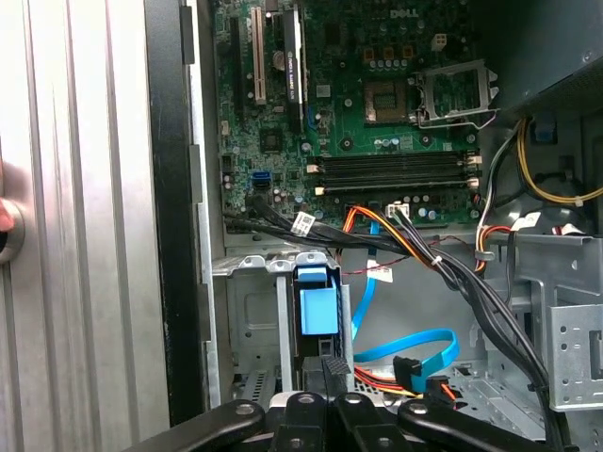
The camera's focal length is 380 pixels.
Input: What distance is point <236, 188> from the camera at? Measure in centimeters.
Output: 35.3
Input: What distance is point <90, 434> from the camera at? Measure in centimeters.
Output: 37.7
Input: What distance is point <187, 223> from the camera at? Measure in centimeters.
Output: 19.8
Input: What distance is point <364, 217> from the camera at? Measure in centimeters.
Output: 33.0
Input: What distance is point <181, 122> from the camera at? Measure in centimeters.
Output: 19.8
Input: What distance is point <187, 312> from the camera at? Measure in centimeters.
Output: 19.9
